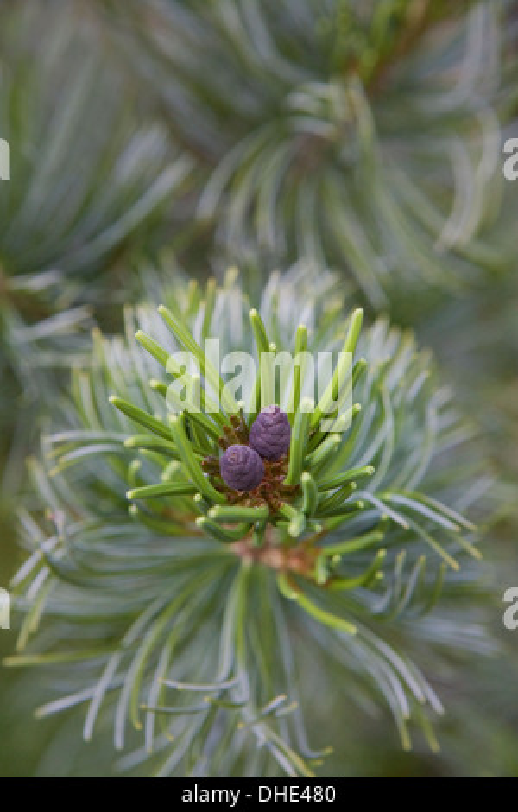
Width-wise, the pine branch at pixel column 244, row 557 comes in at 8.3 centimeters.
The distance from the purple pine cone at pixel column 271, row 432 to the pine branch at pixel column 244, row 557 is 4.3 centimeters.
